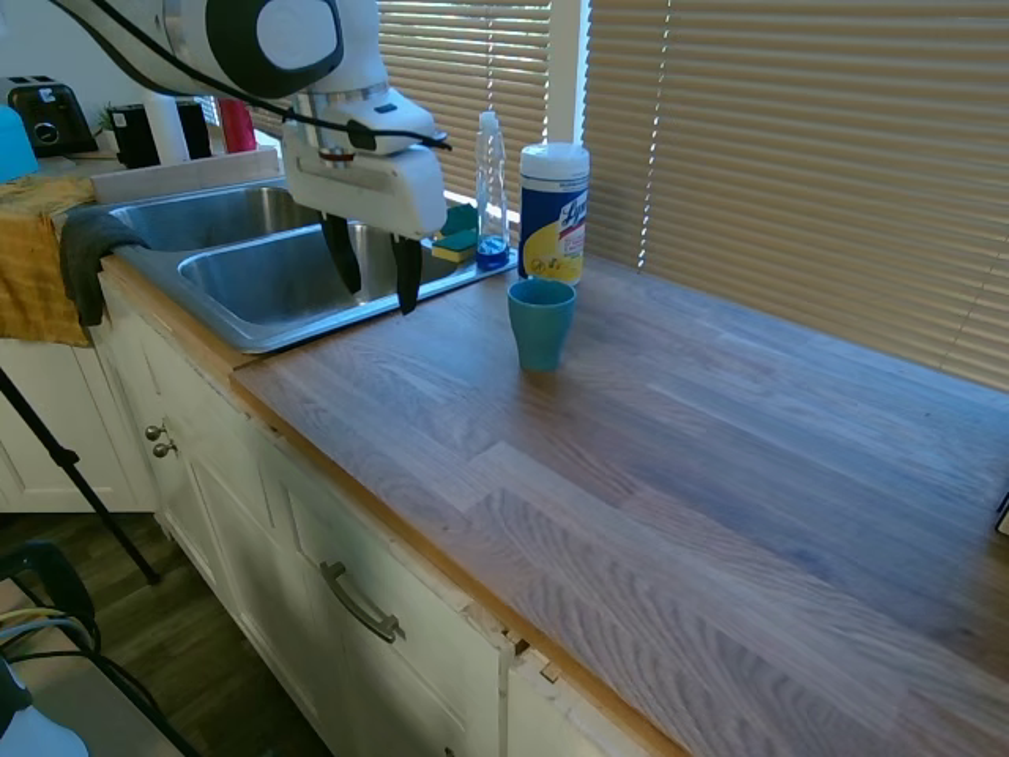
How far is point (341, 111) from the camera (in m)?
0.53
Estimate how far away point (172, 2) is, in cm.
43.1
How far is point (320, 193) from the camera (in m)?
0.62
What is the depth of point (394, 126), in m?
0.52
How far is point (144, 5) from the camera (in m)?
0.45
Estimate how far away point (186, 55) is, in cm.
44.3
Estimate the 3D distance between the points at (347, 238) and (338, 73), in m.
0.19
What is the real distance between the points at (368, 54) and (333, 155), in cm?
9.1
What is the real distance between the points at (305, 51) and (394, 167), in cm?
10.9
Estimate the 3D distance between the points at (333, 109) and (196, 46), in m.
0.12
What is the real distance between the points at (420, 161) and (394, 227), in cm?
6.8
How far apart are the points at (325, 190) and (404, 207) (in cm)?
11.3
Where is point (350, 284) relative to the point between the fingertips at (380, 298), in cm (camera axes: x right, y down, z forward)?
-3.6, -1.7, 1.2
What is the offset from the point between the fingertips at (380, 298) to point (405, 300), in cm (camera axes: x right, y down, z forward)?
3.4, 0.7, -4.1
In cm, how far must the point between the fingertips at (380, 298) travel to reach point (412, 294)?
5.5
